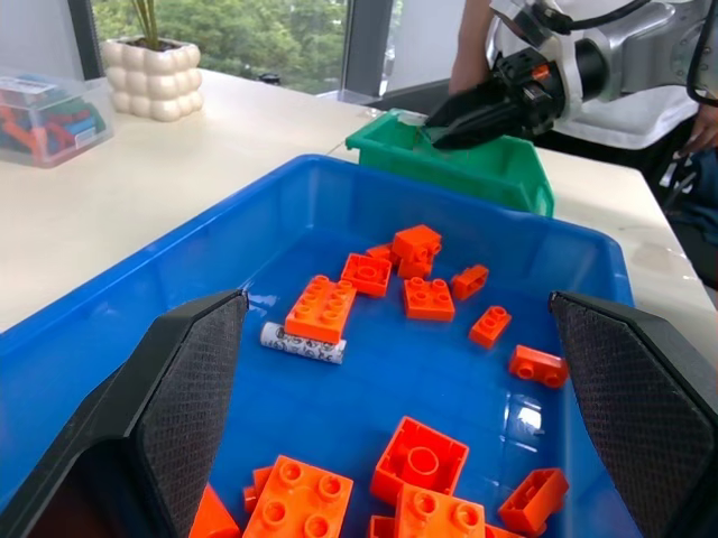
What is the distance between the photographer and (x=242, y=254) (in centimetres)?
27.9

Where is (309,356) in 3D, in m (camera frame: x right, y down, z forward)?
(-0.027, 0.045, 0.241)

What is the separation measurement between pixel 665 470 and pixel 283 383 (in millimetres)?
187

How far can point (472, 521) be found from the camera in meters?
0.154

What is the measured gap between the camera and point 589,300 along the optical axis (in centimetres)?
9.0

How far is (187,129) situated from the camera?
536 mm

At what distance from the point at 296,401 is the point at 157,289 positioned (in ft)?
0.287

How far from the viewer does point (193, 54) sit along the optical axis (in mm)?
554

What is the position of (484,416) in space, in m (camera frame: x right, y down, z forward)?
(0.065, 0.073, 0.227)

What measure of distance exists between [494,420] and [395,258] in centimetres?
13.1

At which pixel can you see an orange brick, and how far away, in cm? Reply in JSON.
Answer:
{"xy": [329, 307], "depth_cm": 25.4}

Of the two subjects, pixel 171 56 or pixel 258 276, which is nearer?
pixel 258 276

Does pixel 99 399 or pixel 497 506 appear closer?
pixel 99 399

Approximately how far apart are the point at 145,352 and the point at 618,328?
0.079 meters

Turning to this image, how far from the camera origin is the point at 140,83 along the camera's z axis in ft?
1.705

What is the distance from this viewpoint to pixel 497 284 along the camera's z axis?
32.4 centimetres

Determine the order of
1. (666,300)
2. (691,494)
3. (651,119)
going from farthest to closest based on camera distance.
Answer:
1. (651,119)
2. (666,300)
3. (691,494)

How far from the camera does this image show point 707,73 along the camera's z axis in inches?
11.52
